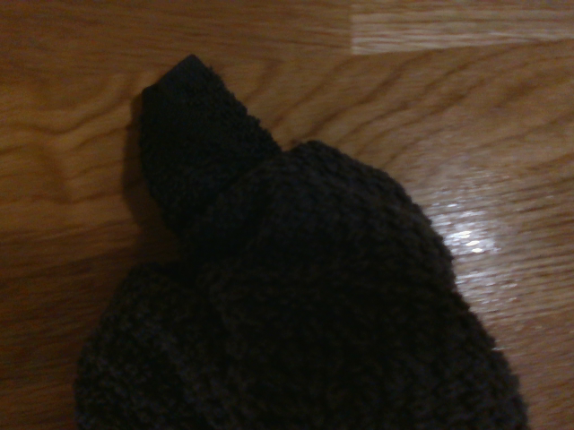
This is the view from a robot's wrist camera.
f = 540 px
> Checking: how far is pixel (511,14) from my camera right now? I need it in centimetres. No need to be exact. Leave out the unit.
19
> Is pixel (43,252) at less than 9 cm from the camera? True or false?
False
> I need to know if pixel (376,109) is closer than 36 cm to the camera. True or false?
True
> Find the depth of pixel (544,305). I need it in centimetres. No need to be exact. Leave out the unit.
19
